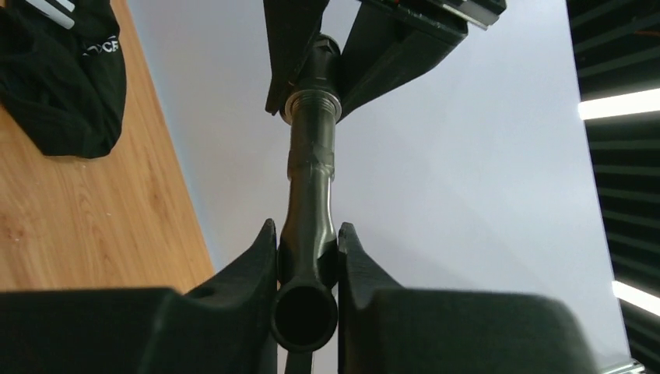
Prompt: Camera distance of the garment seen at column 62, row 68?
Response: Approximately 0.361 m.

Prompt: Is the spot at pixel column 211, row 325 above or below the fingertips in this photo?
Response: Below.

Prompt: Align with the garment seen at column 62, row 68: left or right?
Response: Left.

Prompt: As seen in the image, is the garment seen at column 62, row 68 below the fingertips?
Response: No.

